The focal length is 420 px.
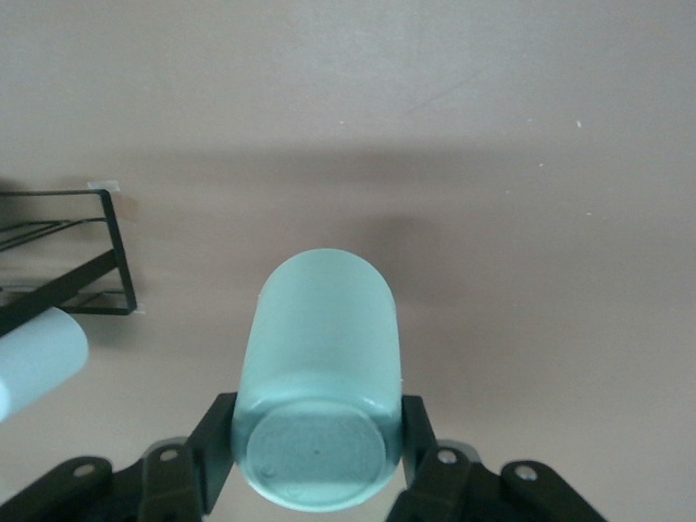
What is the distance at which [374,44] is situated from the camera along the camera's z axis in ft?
1.107

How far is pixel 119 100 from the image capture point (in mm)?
371

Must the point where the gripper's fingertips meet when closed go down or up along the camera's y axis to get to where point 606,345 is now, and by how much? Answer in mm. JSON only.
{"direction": "down", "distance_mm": 24}

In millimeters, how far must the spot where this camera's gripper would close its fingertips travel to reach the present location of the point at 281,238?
265

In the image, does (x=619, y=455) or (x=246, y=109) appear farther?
(x=619, y=455)

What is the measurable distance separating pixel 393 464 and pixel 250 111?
0.319m

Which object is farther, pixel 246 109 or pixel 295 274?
pixel 246 109

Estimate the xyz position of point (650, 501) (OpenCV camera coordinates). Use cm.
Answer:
(35.9, 28.6, 49.9)

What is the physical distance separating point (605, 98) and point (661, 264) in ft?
0.544

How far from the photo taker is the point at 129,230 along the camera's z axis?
41.8 centimetres

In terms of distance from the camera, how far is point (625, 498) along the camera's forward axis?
0.501 meters

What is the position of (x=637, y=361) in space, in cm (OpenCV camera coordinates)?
(29.5, 10.2, 42.8)

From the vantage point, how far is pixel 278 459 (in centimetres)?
13.3

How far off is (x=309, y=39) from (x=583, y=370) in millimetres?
416

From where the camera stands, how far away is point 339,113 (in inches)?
14.18

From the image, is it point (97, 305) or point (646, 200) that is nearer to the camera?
point (646, 200)

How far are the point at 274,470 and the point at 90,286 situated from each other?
0.396m

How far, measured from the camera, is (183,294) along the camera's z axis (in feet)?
1.448

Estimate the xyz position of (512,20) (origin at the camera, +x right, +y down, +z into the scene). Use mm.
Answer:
(126, -188, 324)

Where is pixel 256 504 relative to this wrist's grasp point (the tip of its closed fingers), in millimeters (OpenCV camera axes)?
(-115, 261, 390)

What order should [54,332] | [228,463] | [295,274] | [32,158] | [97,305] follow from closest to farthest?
[228,463] → [295,274] → [54,332] → [32,158] → [97,305]

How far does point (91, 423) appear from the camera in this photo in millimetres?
524

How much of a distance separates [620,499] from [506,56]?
52.2 centimetres

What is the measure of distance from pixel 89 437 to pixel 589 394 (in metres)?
0.603

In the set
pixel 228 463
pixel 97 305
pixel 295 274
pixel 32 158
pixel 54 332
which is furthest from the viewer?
pixel 97 305

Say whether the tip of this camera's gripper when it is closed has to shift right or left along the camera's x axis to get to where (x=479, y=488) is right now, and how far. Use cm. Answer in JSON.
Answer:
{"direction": "right", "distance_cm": 4.4}

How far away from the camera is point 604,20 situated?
1.045 feet
